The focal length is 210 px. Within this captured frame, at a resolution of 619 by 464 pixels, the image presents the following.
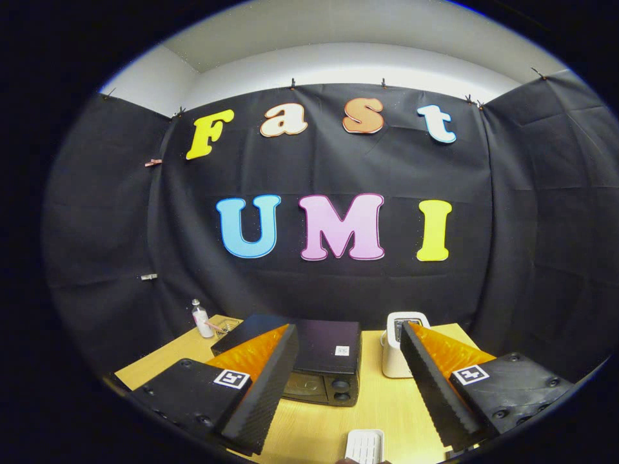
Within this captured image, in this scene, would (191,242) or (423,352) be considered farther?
(191,242)

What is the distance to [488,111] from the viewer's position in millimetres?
684

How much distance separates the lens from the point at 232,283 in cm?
98.0

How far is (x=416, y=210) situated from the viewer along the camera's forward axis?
87.1 centimetres

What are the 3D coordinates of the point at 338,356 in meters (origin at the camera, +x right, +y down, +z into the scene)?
(0.047, 0.281, 0.347)

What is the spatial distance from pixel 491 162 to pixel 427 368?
4.080 ft

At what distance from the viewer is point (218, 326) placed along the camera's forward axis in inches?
30.51

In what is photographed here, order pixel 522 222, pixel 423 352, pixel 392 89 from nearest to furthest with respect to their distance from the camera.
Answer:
pixel 423 352
pixel 522 222
pixel 392 89

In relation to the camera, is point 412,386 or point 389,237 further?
point 389,237

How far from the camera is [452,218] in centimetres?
84.1

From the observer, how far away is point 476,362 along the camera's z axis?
0.06m

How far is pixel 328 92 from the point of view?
2.985 ft

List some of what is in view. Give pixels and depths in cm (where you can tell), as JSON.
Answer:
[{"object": "small white ribbed dish", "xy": [365, 446]}, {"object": "wooden table", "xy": [378, 406]}, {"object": "small white bottle", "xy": [202, 320], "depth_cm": 67.9}, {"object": "white appliance", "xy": [400, 345]}, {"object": "black toaster oven", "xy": [320, 364], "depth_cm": 33.9}]

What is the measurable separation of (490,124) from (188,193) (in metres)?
1.75

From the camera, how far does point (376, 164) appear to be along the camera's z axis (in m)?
0.90

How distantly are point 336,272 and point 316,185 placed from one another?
458 mm

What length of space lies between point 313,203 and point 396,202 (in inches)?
14.67

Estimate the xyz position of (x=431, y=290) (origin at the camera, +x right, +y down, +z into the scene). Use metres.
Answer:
(0.570, 0.321, 0.851)
